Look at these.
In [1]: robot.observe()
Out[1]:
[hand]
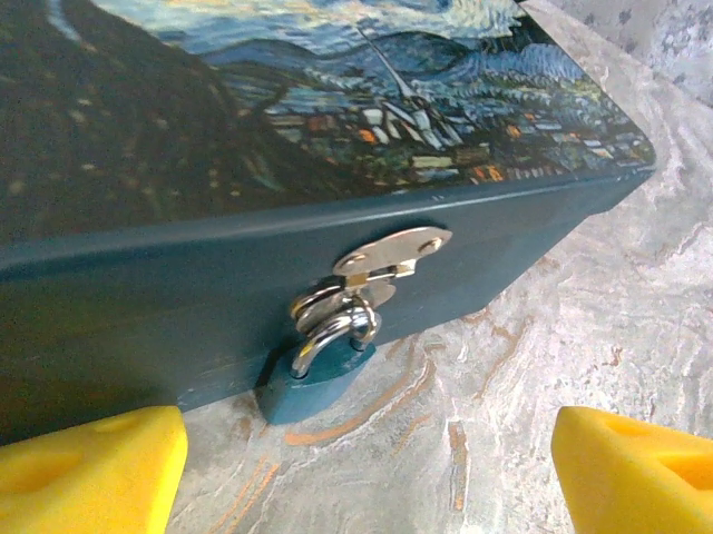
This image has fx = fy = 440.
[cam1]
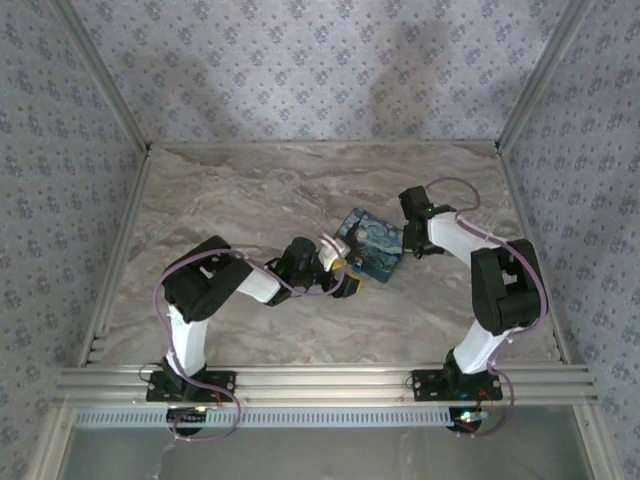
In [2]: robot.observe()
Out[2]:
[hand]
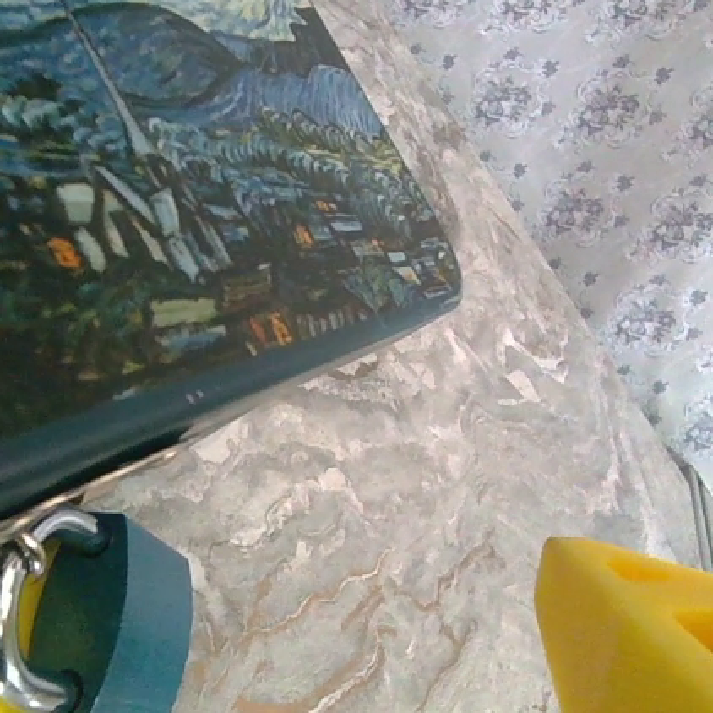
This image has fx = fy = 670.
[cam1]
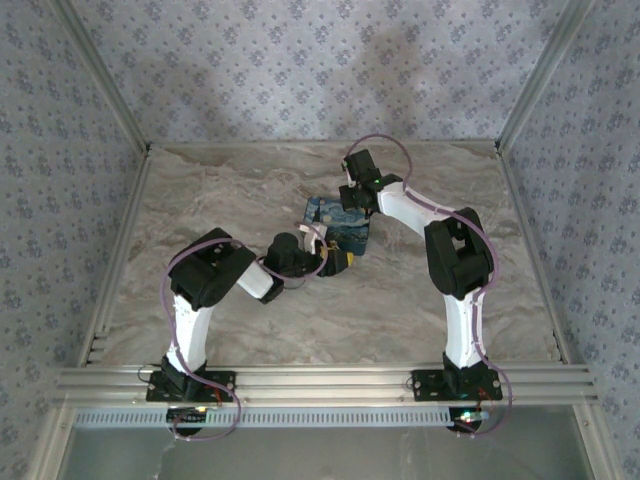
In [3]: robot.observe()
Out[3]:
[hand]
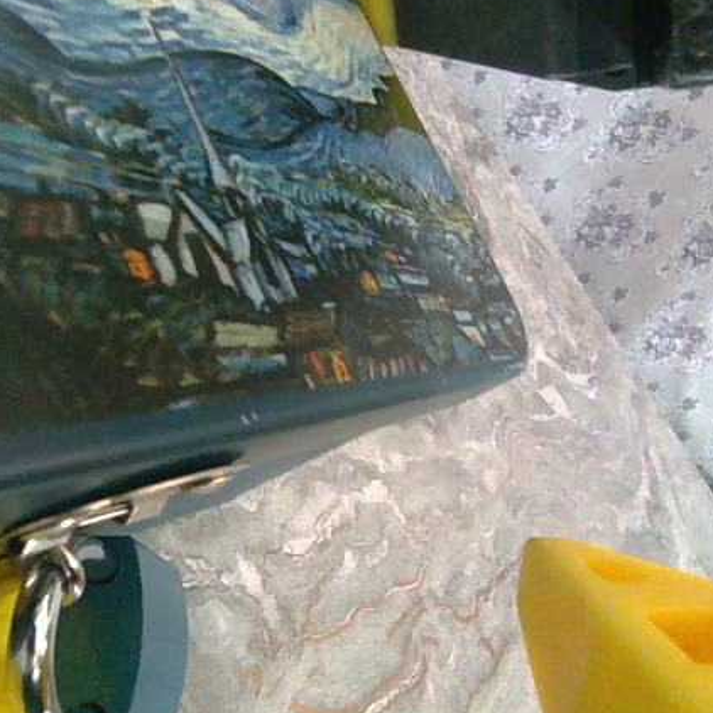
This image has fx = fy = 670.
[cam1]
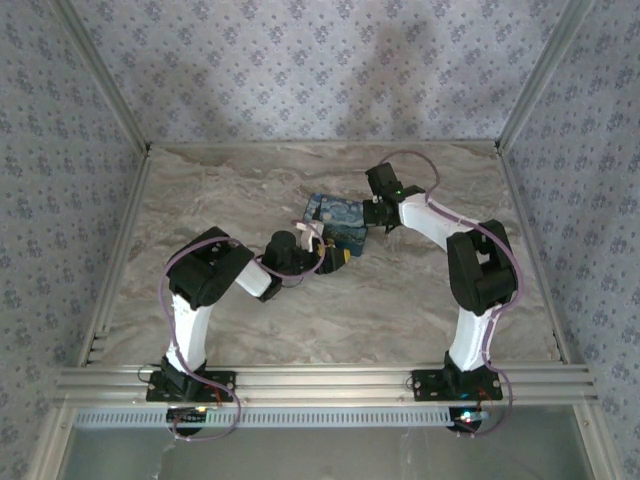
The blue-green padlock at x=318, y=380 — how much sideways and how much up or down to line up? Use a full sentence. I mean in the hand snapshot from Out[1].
To aim the arm at the blue-green padlock at x=318, y=380, jog it 1.1 centimeters left and 0.8 centimeters up.

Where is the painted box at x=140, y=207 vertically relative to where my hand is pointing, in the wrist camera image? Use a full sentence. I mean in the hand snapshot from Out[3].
Seen from the wrist camera, the painted box at x=140, y=207 sits off the gripper axis vertically, at 5.7 centimeters up.

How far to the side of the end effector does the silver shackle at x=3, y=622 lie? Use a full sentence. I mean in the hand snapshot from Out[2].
Centering the tool tip on the silver shackle at x=3, y=622 calls for a sideways translation of 3.2 centimeters left.

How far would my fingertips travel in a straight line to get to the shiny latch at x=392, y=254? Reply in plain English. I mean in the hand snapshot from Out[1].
Distance from the fingertips to the shiny latch at x=392, y=254: 4.2 centimeters.

